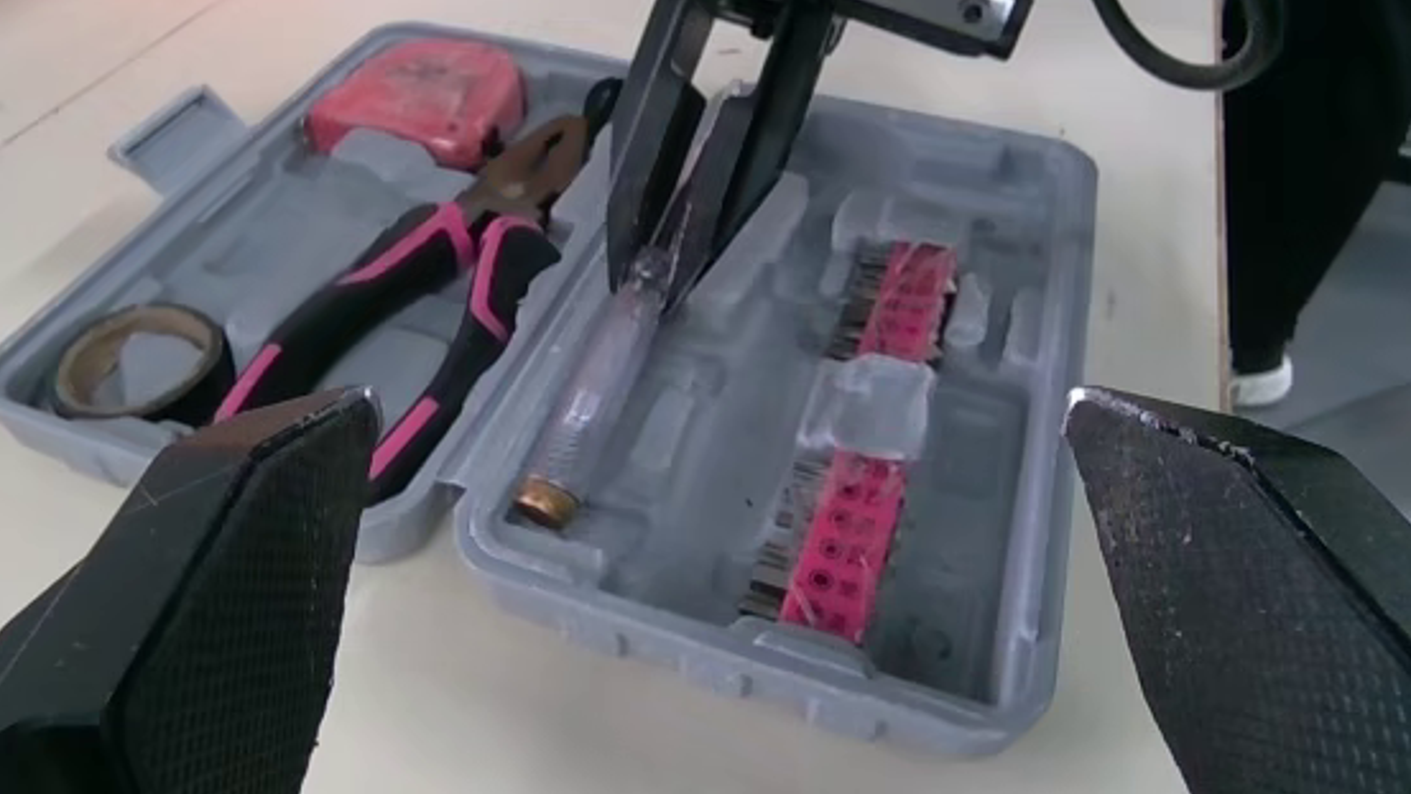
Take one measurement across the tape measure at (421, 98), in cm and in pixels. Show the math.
Real span ≈ 6.4 cm
Edges: (332, 86), (524, 112)
Span in pixels = √((524 − 332)² + (112 − 86)²) = 194 px
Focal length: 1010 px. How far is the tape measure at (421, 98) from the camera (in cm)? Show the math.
Depth = focal length × real span ÷ span in pixels = 1010 × 6.4 ÷ 194 = 33.3 cm
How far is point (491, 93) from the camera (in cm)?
32.6
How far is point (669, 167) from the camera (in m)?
0.243
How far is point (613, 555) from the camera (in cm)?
21.2
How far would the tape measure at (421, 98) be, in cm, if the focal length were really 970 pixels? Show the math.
Depth = focal length × real span ÷ span in pixels = 970 × 6.4 ÷ 194 = 32.0 cm
